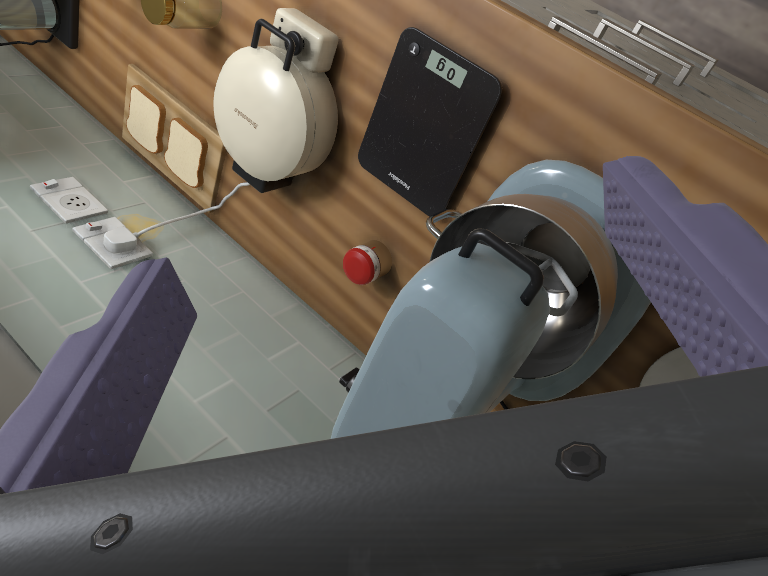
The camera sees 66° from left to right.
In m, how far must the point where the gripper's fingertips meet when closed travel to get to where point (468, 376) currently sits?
0.365

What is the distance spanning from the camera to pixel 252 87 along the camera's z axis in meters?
0.876

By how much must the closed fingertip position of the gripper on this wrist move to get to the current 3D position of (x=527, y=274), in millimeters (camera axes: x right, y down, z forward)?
(134, -1, 398)

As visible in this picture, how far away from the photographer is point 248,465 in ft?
0.222

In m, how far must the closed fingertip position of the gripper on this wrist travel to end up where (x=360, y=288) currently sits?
0.876

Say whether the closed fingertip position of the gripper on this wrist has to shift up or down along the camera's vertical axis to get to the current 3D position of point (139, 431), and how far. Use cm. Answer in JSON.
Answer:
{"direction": "down", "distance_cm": 4.2}

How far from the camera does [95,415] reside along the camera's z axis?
0.113 metres

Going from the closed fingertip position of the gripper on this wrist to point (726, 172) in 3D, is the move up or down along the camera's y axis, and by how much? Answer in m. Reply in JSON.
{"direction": "up", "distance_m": 0.115}

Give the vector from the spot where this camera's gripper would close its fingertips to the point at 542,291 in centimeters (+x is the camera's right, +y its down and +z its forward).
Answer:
(14.6, 1.4, 38.8)

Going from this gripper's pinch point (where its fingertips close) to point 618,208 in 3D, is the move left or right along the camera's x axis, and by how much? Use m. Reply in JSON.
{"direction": "right", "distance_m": 0.054}

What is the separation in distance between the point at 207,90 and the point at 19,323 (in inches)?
20.45

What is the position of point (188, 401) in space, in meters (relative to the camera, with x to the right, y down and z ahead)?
(-0.290, 0.169, 0.873)

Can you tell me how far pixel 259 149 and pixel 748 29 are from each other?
1.148 metres

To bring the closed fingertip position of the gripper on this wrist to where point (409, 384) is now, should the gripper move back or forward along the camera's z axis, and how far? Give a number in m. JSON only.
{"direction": "forward", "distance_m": 0.392}

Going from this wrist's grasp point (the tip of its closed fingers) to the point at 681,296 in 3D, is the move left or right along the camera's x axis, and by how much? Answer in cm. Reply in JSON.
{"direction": "right", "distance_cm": 5.3}

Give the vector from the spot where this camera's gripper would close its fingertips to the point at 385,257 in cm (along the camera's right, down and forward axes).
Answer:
(0.2, -3.8, 79.4)

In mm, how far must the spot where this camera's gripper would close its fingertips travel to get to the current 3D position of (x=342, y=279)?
897

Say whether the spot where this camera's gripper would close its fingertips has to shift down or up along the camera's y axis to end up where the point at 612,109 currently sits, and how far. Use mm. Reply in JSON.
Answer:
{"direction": "up", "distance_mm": 198}

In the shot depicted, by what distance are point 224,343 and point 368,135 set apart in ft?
1.360

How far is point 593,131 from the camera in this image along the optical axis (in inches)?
27.91
